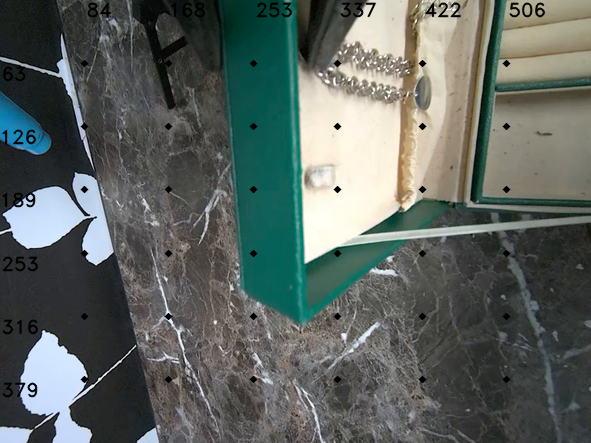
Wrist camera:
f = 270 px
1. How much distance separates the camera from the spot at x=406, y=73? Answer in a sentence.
The spot at x=406, y=73 is at a depth of 15 centimeters.
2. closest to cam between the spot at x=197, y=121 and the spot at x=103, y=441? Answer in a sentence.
Of the spot at x=197, y=121 and the spot at x=103, y=441, the camera is closer to the spot at x=197, y=121.
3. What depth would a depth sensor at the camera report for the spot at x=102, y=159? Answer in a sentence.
The estimated depth of the spot at x=102, y=159 from the camera is 36 centimeters.
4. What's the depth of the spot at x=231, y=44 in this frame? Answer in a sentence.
The spot at x=231, y=44 is at a depth of 8 centimeters.
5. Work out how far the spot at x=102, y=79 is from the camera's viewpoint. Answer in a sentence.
From the look of it, the spot at x=102, y=79 is 33 centimeters from the camera.
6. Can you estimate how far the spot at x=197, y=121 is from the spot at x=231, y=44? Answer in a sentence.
As the crow flies, the spot at x=231, y=44 to the spot at x=197, y=121 is 26 centimeters.
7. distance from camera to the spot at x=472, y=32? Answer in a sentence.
Looking through the camera, the spot at x=472, y=32 is about 18 centimeters away.
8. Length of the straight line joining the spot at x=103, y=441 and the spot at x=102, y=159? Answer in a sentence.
As the crow flies, the spot at x=103, y=441 to the spot at x=102, y=159 is 39 centimeters.
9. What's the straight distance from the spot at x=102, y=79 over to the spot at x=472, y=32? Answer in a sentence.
Measured in 3D, the distance from the spot at x=102, y=79 to the spot at x=472, y=32 is 41 centimeters.
